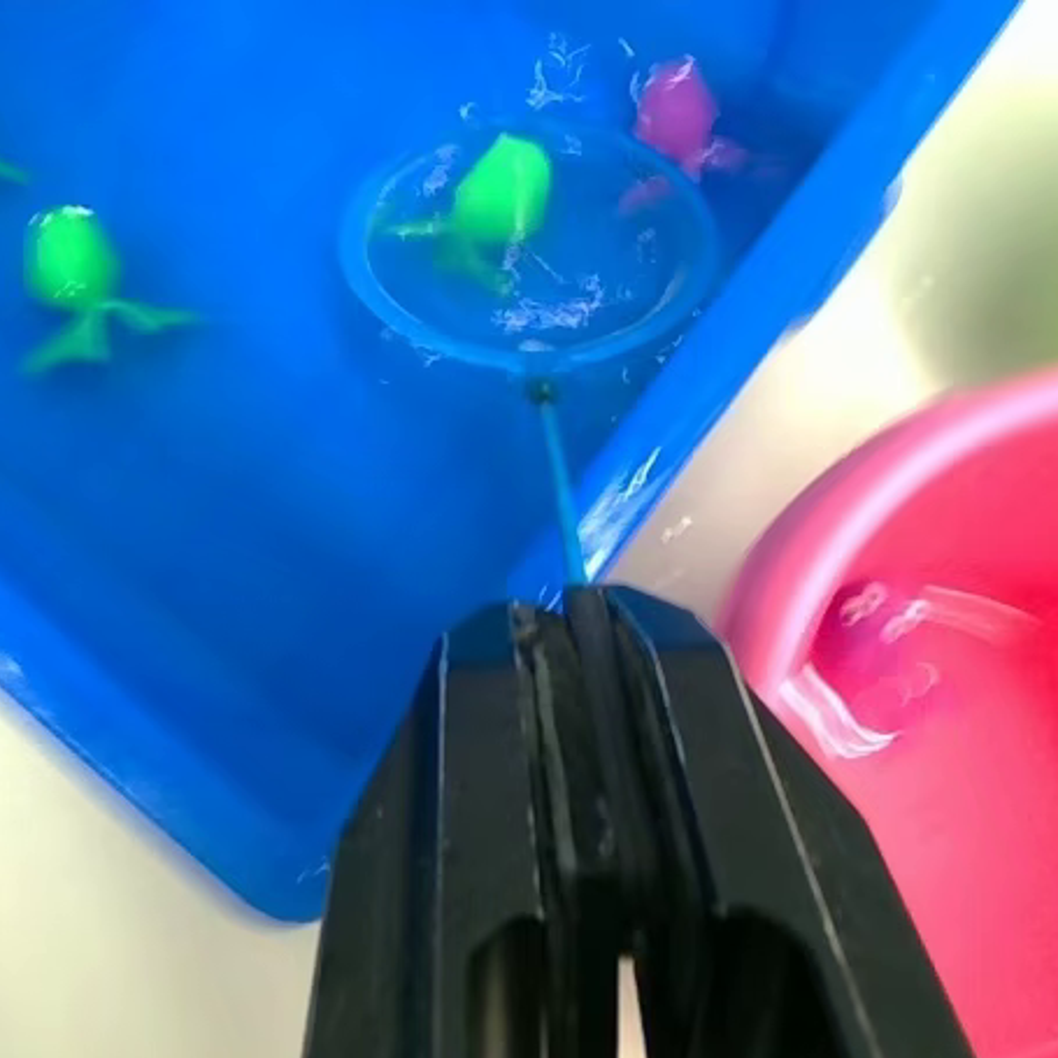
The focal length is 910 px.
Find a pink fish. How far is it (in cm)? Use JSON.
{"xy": [677, 101], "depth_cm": 20.7}
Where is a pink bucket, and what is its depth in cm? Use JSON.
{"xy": [1019, 766], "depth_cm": 18.2}
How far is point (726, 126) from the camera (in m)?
0.211
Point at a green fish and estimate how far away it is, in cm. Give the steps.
Position in the image: (501, 182)
Opposite edges: (447, 265), (511, 136)
Size in the image = sqrt((511 - 447)^2 + (265 - 136)^2) = 144 px
Physical size ≈ 3.0 cm
Depth = focal length * physical size / size in the image = 910 * 3.0 / 144 = 19.0 cm
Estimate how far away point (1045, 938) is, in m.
0.173
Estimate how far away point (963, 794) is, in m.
0.181
